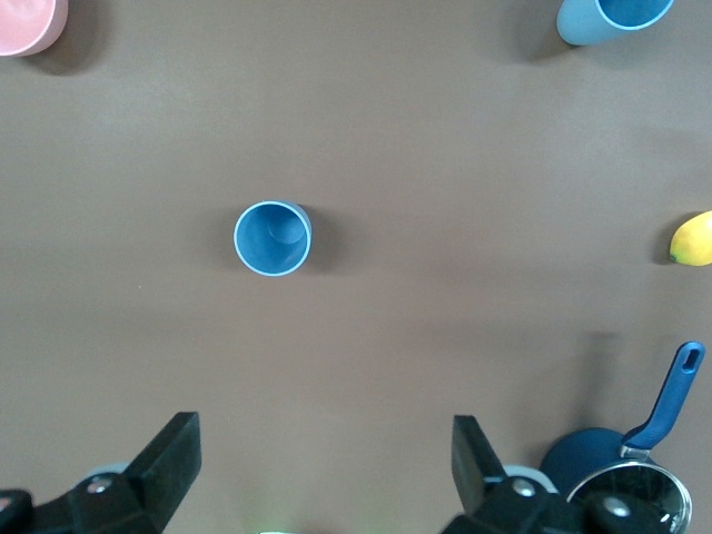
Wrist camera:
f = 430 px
(1) Between the spot at 496,17 and the spot at 144,327, how much farther out is the latter (centimetres)? No need to be exact. Just the number.
Solution: 9
(2) Between the spot at 565,117 and the spot at 53,474, how much farther out is the latter (centimetres)? No need to be exact. Just the number.
Solution: 12
(3) What is the direct line distance between the spot at 496,17 and the spot at 221,367 (centimetres)? No need to be exact. Just the number.
Solution: 56
(4) What's the range from the camera to the spot at 502,303 (centimetres)? No need to be exact. Just the number.
Solution: 58
(5) Where along the depth axis is the spot at 221,367, counting from the camera (centimetres)? No need to be exact. Just the number.
Solution: 59
(6) i need the depth for the spot at 272,196
Measure in centimetres. No need to be exact. Just the number.
Solution: 54
(7) How far are the spot at 144,327 and the spot at 272,196 from each other (centimetres)? No need to be exact. Just the number.
Solution: 25
